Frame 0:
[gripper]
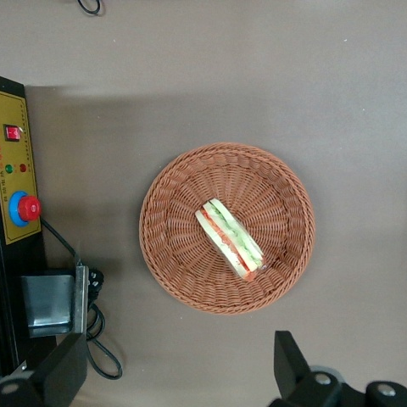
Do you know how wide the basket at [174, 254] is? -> roughly 29.2 centimetres
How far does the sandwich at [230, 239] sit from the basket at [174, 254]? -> It's about 13.5 centimetres.
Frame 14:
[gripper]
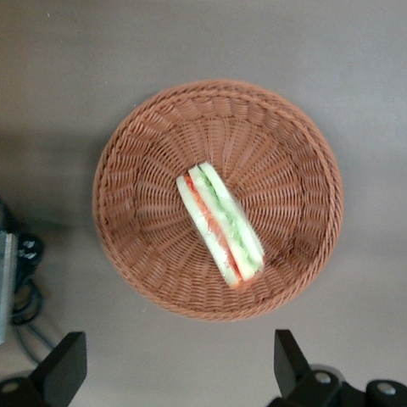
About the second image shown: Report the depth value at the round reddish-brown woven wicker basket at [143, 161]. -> Somewhere near 41.2 centimetres.
